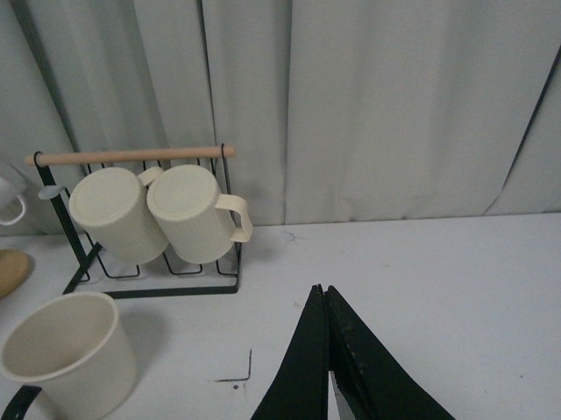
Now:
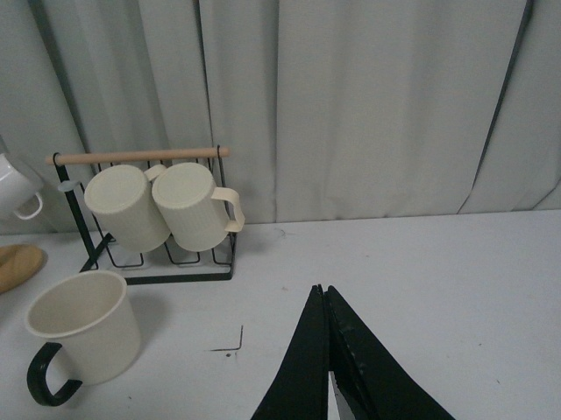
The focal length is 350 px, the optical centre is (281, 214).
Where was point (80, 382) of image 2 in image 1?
out of view
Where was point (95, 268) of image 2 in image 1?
[86, 279]
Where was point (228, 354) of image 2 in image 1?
[235, 386]
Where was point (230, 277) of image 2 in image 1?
[235, 290]
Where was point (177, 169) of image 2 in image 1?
[176, 173]
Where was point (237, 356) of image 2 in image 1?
[245, 388]
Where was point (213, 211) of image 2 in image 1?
[217, 221]
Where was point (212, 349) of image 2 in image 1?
[217, 379]
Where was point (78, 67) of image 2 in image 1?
[60, 53]
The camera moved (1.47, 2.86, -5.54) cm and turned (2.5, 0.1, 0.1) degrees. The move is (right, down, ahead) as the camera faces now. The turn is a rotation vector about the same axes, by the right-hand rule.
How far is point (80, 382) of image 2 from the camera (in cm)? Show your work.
Match in image 1: out of view, so can't triangulate
Estimated depth ~ 35.5 cm
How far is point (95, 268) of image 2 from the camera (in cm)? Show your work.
Match in image 1: (86, 279)
Lens distortion: small
Without the rotation = (86, 279) rotated by (-2.5, -0.1, -0.1) degrees = (84, 295)
Parallax in y = 295 - 268 = 27 px
Pixels from centre = 295 - 214 = 81 px
Depth = (focal length * move down - pixels from centre * move ahead) / parallax = (350 * 2.86 - 81 * (-5.54)) / 27 = (1001 - (-448.74)) / 27 = 1449.74 / 27 = 53.7 cm
